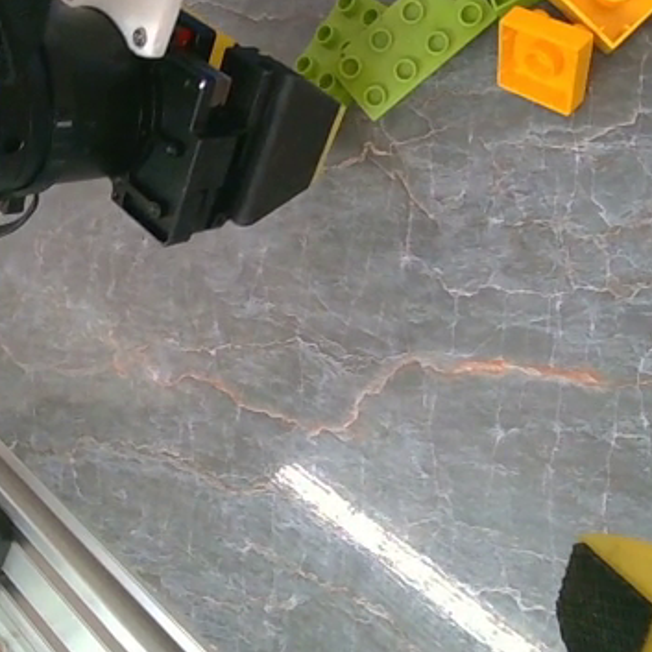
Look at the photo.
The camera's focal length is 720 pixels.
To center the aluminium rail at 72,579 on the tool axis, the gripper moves 9.7cm to the left and 24.5cm down.
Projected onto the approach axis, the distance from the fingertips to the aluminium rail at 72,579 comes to 22.3cm.
